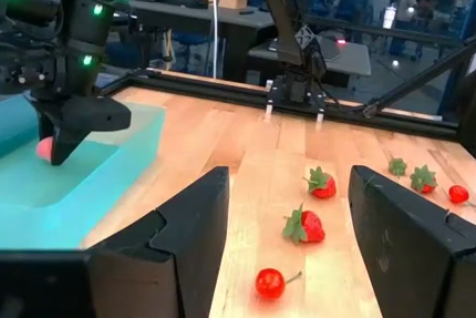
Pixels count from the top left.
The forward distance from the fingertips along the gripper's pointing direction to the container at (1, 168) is 27.9 cm.
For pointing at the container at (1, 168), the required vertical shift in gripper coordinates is down.
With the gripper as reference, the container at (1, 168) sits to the left.
